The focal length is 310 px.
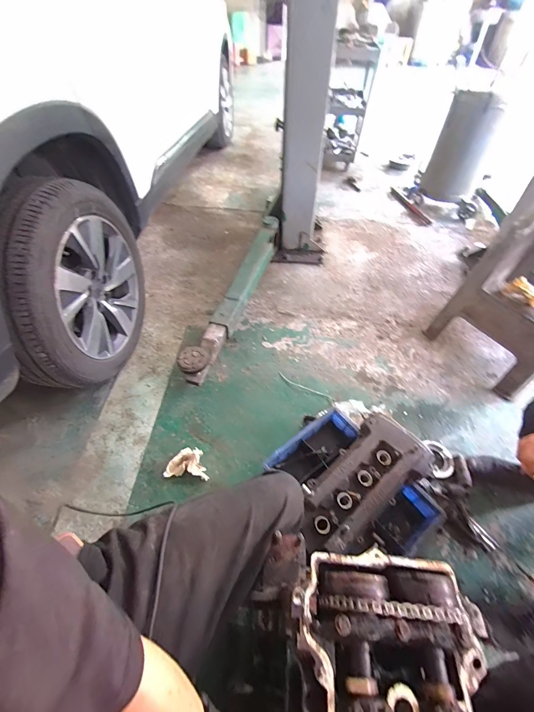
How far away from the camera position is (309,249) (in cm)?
178.8

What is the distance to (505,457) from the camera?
1062mm

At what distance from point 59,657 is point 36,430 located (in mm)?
1147

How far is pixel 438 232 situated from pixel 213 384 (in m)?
1.900

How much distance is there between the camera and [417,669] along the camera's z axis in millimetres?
375

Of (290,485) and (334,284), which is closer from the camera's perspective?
(290,485)

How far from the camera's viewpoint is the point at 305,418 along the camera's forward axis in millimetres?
1130

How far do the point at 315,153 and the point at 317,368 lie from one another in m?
1.062

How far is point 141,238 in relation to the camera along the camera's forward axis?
1.885 metres

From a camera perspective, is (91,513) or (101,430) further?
(101,430)

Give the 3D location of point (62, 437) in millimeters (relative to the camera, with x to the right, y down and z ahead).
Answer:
(-731, 291, 1097)

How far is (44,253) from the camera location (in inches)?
30.81

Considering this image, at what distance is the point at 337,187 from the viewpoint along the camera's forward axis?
8.122 feet

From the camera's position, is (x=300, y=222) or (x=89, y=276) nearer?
(x=89, y=276)

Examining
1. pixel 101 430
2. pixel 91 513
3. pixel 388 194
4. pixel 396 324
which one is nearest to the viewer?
pixel 91 513

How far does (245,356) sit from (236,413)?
0.267 meters

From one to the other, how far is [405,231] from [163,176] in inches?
63.48

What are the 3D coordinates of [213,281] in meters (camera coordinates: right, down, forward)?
(-0.287, -0.398, 1.641)

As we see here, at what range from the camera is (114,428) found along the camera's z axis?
3.690 feet

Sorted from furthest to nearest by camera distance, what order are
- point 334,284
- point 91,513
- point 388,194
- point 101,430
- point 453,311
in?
point 388,194
point 334,284
point 453,311
point 101,430
point 91,513

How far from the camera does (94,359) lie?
3.386ft

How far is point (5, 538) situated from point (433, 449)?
45.50 inches

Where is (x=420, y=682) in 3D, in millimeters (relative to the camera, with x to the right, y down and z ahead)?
(183, 390, 367)
